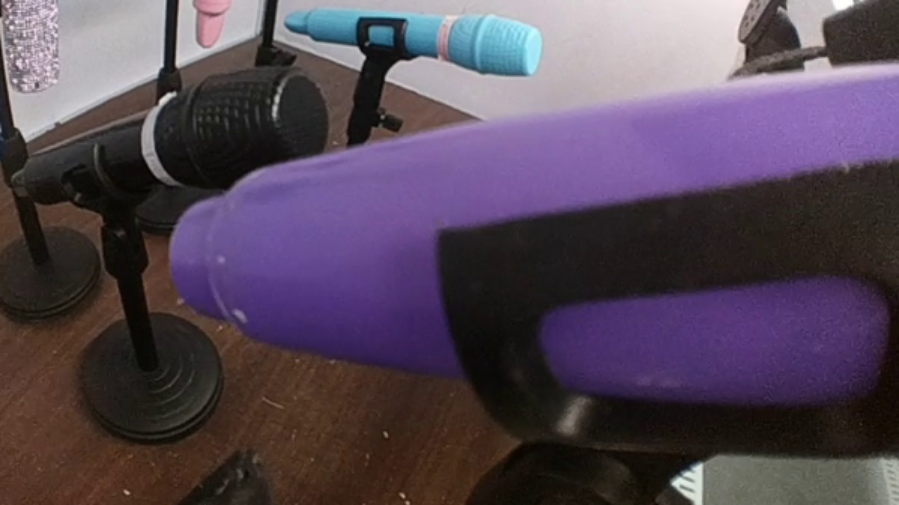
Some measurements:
(1) If the blue microphone seen at column 486, row 44 were shoved straight away from the black microphone seen at column 245, row 120, which way would it slide in the camera's view, left or right? Format: JSON
Solution: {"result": "right"}
(2) To wedge a folded napkin into the gap between the black microphone seen at column 245, row 120 and the blue microphone seen at column 486, row 44, which side of the black microphone seen at column 245, row 120 should it go against, from the camera's view: left or right? Format: JSON
Solution: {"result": "right"}
(3) If a torch held at the camera lights two identical objects, which ends up lit more weakly, the blue microphone seen at column 486, row 44 or the black microphone seen at column 245, row 120? Format: JSON
Solution: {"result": "the blue microphone"}
(4) Treating the picture as a map oriented with north at the top, which is further south: the blue microphone seen at column 486, row 44 or the black microphone seen at column 245, row 120? Format: JSON
Solution: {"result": "the black microphone"}
(5) Is the claim 'the black microphone seen at column 245, row 120 is nearer the camera than the blue microphone seen at column 486, row 44' true? Format: JSON
Solution: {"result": "yes"}
